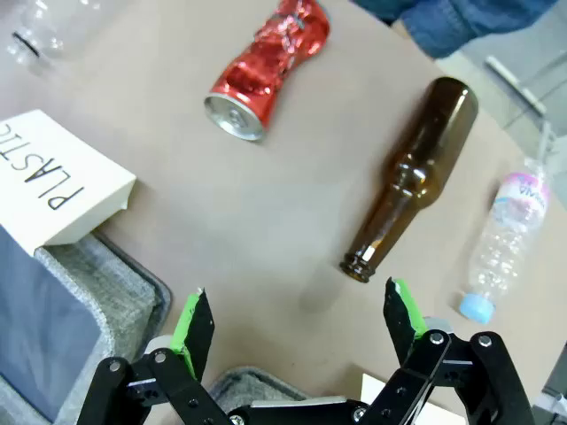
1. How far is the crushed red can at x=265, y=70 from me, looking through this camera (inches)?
8.4 in
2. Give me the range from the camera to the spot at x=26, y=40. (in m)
0.264 m
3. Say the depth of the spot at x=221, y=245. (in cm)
21.5 cm
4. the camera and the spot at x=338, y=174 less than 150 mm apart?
no
